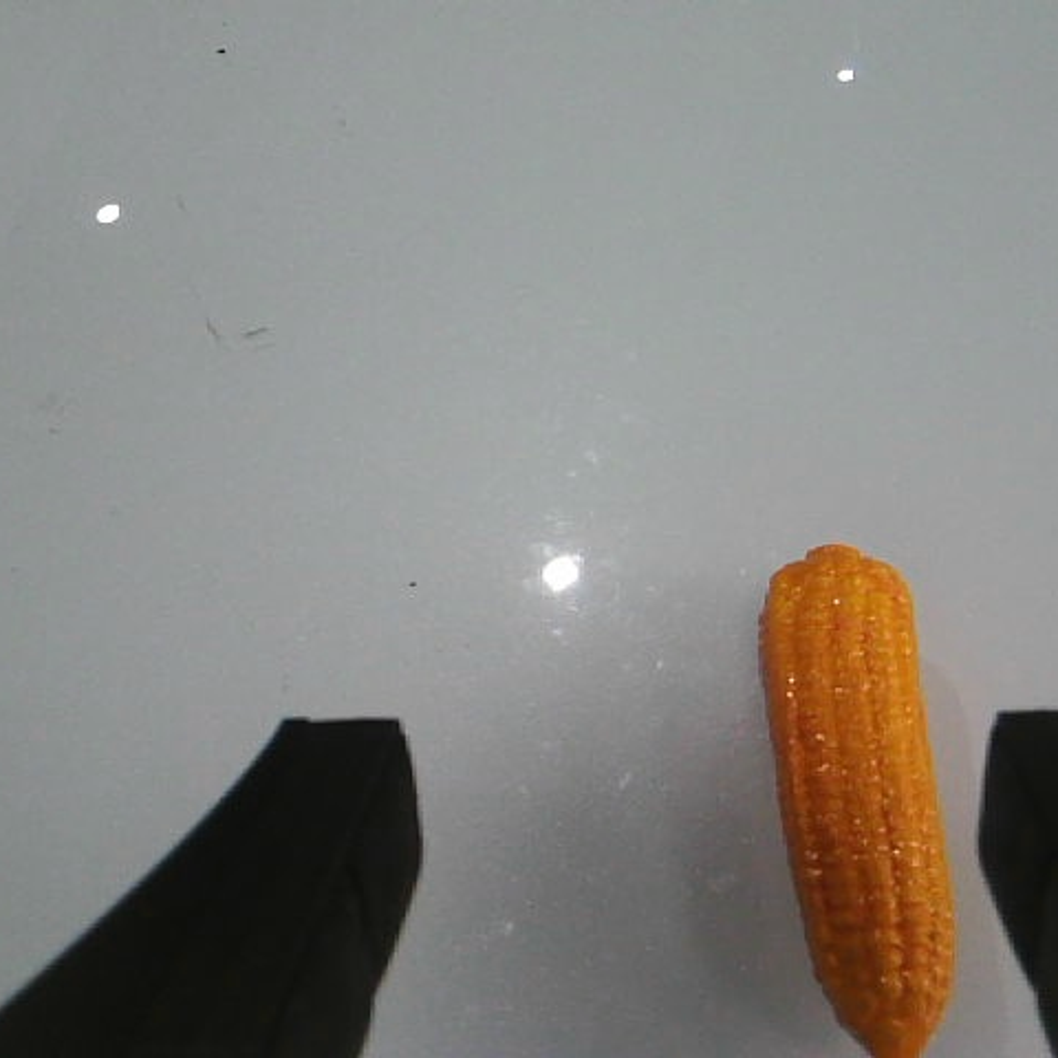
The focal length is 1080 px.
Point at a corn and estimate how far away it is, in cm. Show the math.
Position in the image: (860, 805)
Opposite edges: (783, 813), (936, 792)
Size in the image = √((936 - 783)² + (813 - 792)²) = 154 px
Physical size ≈ 4.1 cm
Distance = focal length × physical size / size in the image = 1080 × 4.1 / 154 = 28.8 cm
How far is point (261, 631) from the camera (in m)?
0.392
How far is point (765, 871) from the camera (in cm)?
32.0
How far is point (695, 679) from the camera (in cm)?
35.5
